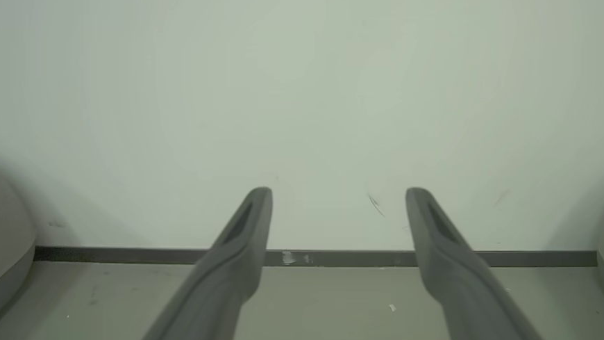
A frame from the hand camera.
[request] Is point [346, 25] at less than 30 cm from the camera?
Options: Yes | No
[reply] No
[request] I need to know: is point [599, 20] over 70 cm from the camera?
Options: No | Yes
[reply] No
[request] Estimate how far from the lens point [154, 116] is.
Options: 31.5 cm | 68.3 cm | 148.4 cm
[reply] 68.3 cm
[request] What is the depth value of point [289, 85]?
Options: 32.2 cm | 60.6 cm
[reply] 60.6 cm
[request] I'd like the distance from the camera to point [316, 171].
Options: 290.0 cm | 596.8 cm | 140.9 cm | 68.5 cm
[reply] 68.5 cm
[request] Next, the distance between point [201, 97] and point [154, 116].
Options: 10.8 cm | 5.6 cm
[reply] 10.8 cm
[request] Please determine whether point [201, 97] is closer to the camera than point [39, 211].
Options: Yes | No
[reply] Yes
